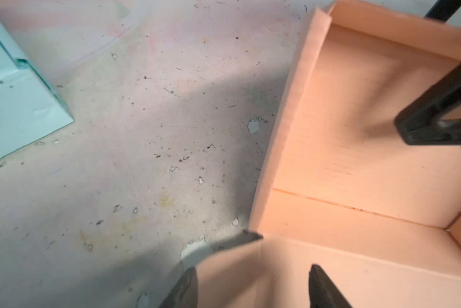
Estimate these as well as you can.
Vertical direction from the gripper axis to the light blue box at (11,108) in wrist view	up
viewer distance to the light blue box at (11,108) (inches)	4.9
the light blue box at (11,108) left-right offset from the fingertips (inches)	left by 5.5
